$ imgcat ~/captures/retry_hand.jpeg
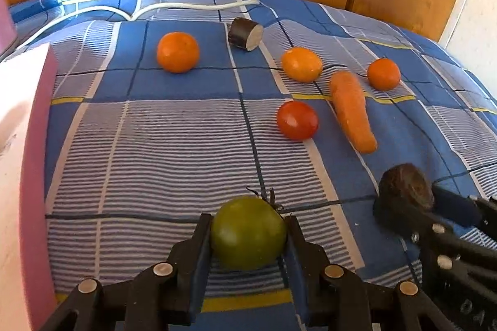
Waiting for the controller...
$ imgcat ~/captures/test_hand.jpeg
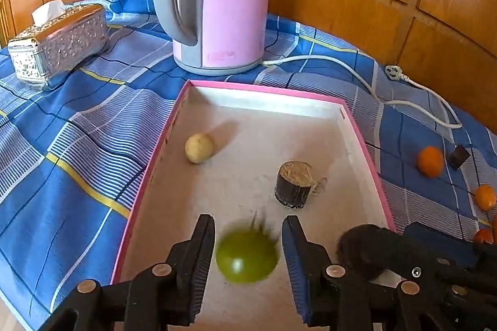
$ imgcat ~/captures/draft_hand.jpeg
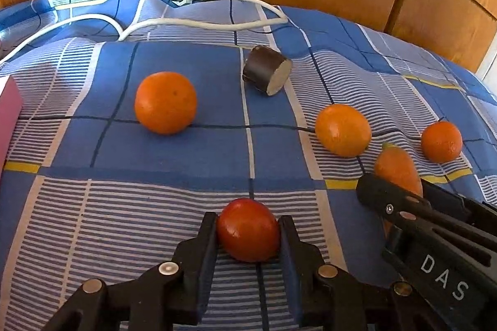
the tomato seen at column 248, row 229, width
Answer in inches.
1.1 inches

